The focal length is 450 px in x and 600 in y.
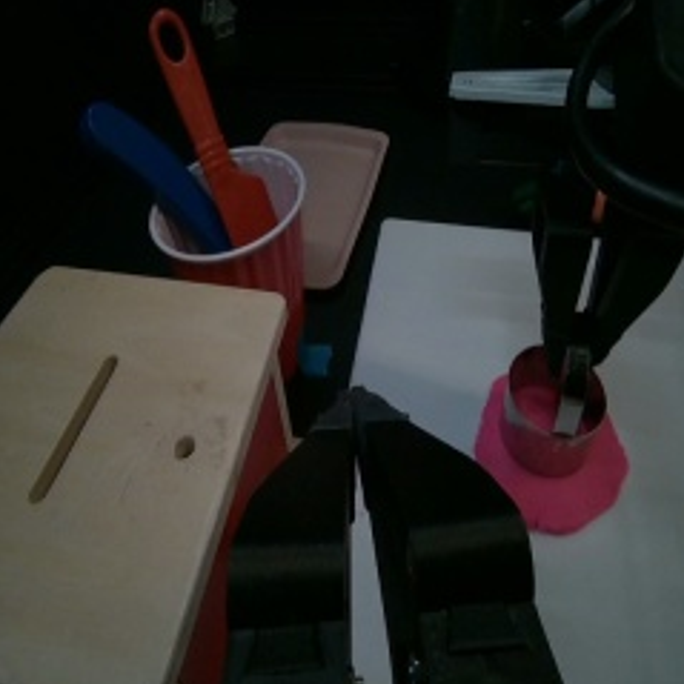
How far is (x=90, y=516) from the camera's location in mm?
167

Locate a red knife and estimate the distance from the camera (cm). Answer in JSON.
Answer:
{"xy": [184, 90], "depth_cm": 27.5}

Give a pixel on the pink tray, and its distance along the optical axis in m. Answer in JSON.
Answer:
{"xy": [336, 187], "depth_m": 0.453}

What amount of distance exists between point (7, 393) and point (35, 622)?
0.303ft

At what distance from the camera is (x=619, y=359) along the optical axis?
308mm

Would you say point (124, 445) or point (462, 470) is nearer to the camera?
point (462, 470)

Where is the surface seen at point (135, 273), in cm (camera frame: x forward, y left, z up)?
(41.3, 19.1, 4.8)

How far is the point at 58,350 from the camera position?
0.708 feet

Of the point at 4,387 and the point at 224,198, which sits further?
the point at 224,198

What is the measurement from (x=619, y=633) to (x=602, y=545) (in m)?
0.04

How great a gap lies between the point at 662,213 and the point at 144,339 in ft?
0.70

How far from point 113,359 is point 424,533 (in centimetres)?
18.5

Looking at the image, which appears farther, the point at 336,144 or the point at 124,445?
the point at 336,144

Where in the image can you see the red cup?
[250, 279]

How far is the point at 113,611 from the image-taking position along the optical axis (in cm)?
14.8

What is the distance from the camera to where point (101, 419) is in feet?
0.63

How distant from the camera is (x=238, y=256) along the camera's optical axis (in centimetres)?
24.3

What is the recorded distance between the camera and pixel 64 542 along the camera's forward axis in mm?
162

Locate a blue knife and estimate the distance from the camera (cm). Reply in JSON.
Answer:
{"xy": [135, 158], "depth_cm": 25.7}

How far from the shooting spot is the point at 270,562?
0.07 metres

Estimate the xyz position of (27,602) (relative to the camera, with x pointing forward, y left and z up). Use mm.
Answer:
(152, 108, -67)
